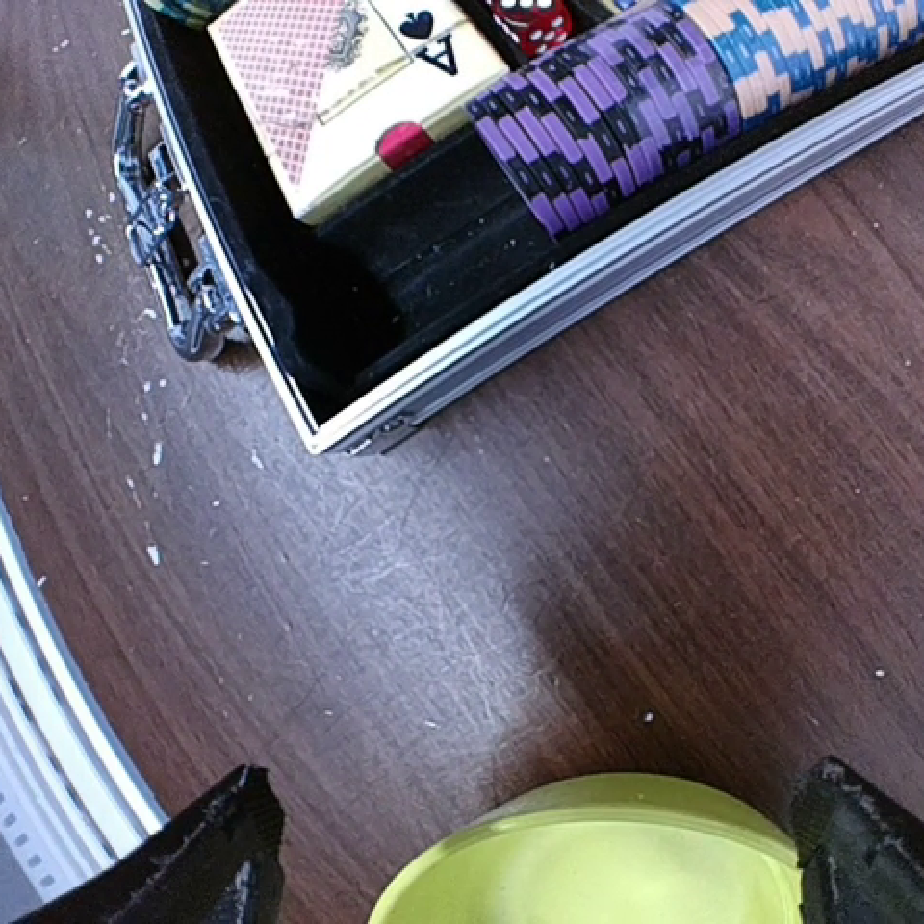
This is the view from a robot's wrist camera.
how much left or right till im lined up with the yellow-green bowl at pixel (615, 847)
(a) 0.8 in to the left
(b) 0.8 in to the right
b
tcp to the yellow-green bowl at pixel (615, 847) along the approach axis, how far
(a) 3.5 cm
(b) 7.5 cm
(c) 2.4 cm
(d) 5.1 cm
a
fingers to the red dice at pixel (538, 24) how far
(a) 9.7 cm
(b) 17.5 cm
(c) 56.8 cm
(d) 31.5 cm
b
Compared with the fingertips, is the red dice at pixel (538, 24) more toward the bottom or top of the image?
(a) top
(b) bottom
a
